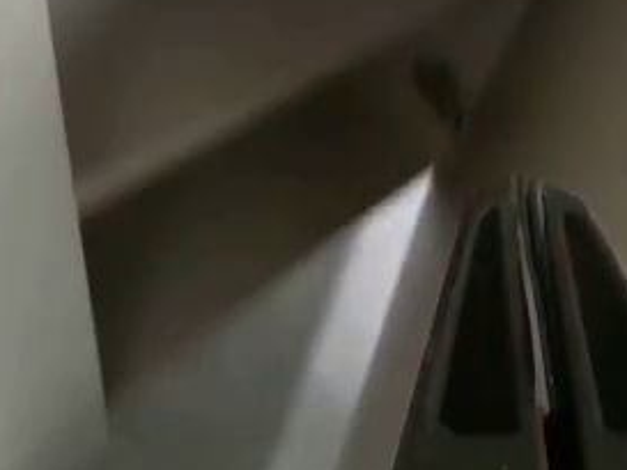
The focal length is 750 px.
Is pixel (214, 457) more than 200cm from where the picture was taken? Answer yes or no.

No

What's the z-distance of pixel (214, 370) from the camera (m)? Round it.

0.75m

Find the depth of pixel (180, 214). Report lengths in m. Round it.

0.61m

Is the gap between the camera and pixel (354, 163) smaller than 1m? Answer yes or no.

Yes

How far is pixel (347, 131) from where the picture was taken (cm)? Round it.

68cm

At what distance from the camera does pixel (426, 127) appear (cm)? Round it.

69cm

